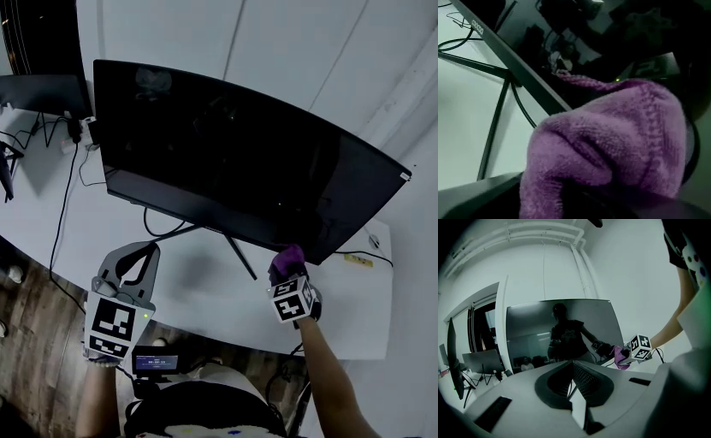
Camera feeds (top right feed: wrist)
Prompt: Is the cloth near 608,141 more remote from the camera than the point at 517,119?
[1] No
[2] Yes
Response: 1

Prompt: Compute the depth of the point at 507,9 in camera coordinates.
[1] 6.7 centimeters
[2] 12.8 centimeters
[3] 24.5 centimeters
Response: 2

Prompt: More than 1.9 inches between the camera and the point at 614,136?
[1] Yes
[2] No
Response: 1

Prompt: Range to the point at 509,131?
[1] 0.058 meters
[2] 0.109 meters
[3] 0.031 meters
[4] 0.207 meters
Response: 4

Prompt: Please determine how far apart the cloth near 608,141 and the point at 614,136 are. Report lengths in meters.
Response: 0.004 meters

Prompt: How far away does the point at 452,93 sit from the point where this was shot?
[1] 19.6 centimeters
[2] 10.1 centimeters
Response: 1

